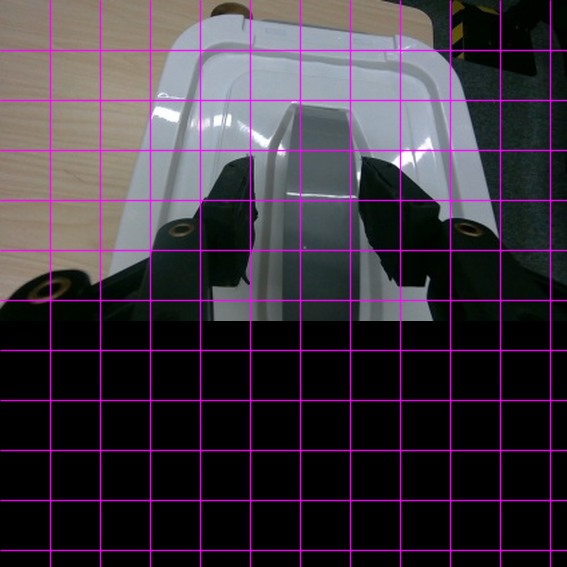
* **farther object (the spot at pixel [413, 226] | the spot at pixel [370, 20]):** The spot at pixel [370, 20].
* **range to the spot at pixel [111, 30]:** 32.1 cm.
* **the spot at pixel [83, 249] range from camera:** 23.7 cm.
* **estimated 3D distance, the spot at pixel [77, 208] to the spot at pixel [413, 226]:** 27.3 cm.
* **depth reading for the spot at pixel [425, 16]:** 38.9 cm.
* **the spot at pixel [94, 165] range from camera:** 26.3 cm.
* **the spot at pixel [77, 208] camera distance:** 24.7 cm.
